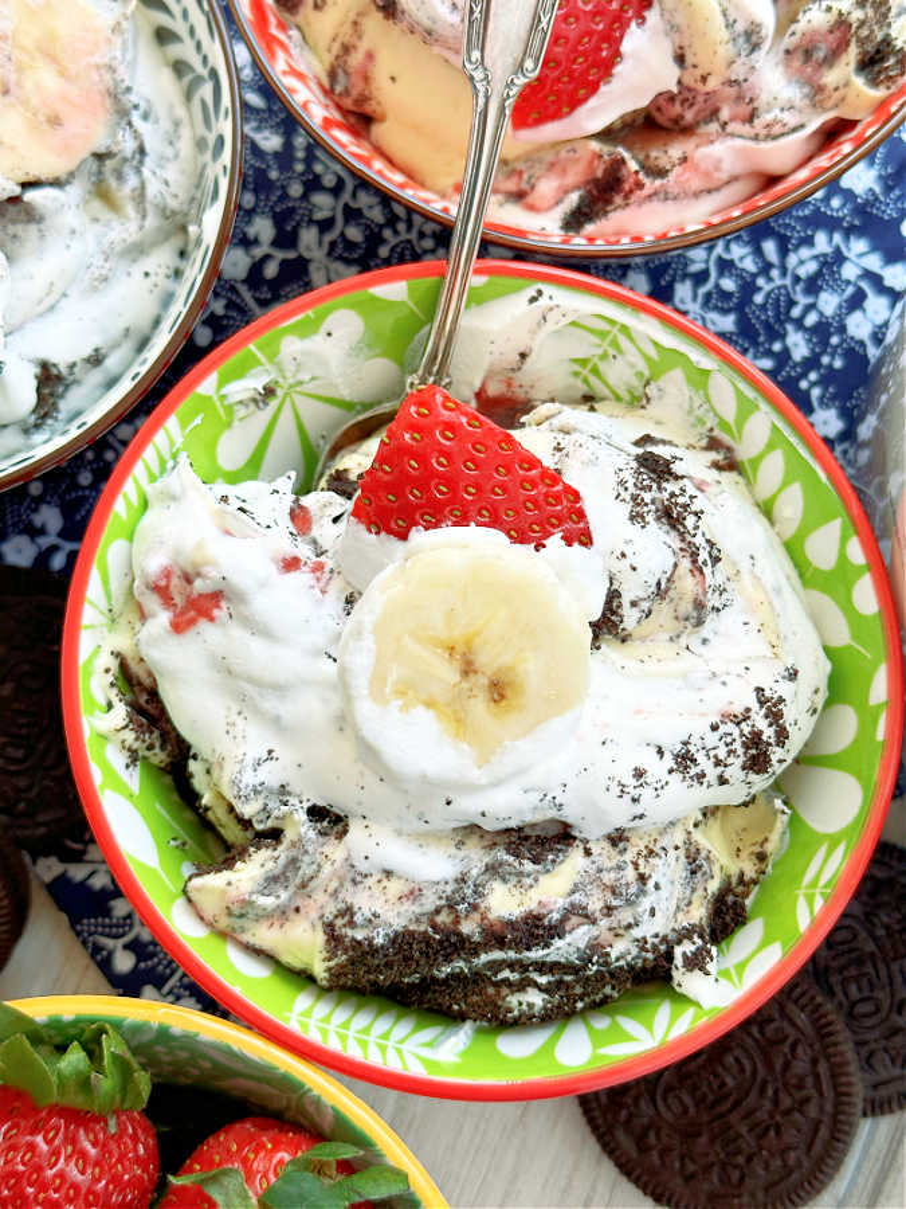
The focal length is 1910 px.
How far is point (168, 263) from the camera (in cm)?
32.5
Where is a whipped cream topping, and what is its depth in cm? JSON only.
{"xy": [648, 673], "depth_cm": 29.7}
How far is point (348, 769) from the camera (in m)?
0.29
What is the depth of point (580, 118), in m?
0.32
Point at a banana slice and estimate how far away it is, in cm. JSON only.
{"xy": [466, 662], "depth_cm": 27.8}
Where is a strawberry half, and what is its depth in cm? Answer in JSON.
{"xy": [465, 477], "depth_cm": 28.3}
